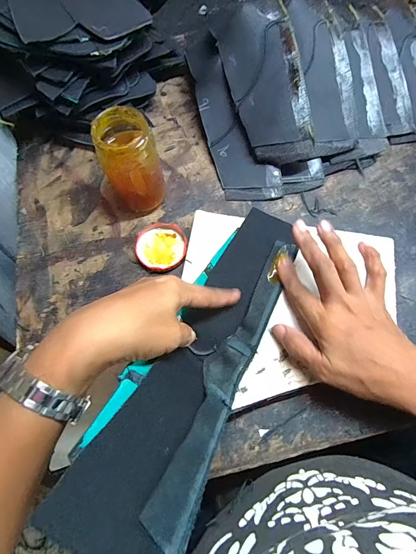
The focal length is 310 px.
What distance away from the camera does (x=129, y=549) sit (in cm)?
13.6

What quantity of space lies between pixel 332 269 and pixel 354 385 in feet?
0.324

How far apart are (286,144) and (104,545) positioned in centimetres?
38.1

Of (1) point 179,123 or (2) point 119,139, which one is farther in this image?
(1) point 179,123

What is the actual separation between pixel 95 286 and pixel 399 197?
38.3 cm

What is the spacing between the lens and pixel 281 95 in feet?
1.173

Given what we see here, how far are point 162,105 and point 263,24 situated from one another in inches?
6.64

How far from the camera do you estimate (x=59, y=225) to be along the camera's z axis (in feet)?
1.271

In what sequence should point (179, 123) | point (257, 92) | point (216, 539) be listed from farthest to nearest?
point (179, 123) → point (257, 92) → point (216, 539)

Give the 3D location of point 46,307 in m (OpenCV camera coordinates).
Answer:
(-0.181, 0.034, 0.349)

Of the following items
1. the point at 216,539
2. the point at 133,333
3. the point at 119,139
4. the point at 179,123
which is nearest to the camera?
the point at 133,333

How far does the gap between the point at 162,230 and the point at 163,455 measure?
0.255m

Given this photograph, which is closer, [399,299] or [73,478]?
[73,478]

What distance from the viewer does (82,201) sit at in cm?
39.8

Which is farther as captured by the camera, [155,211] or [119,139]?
[155,211]

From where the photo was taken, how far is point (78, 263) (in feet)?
1.209

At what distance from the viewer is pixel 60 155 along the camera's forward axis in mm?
429

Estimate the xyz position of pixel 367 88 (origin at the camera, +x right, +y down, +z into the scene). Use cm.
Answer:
(19.9, -23.6, 38.9)

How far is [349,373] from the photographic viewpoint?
0.841ft

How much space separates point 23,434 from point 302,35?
1.543 feet

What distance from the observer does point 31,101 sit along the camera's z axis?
38.6 cm

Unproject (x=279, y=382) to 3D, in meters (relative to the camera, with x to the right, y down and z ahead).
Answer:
(0.067, 0.099, 0.291)

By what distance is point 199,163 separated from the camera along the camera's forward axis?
1.362ft
